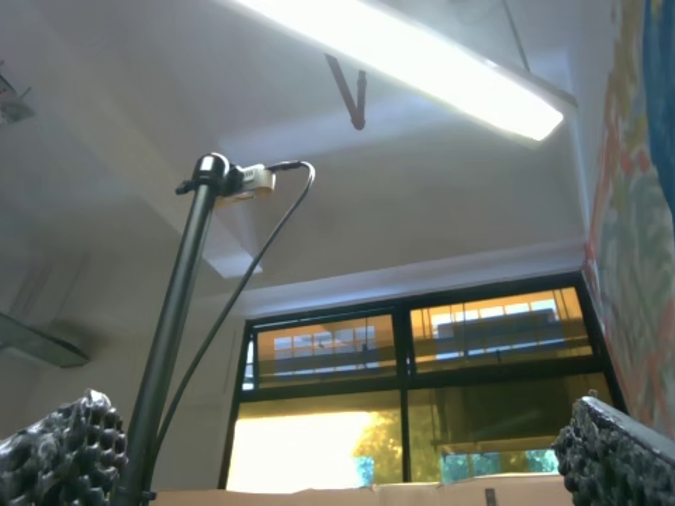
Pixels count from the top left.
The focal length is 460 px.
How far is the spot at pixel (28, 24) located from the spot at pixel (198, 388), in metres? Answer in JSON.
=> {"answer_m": 2.46}
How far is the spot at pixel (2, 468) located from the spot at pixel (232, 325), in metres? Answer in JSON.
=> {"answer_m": 3.68}
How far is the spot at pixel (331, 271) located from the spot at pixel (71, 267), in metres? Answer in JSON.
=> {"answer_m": 2.33}
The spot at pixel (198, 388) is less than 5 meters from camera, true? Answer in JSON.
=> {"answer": true}
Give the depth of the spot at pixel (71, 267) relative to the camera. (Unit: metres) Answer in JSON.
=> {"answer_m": 3.91}
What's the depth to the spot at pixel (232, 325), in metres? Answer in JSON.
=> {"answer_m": 3.62}
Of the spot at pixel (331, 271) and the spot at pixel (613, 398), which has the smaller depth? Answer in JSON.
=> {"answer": "spot at pixel (613, 398)"}
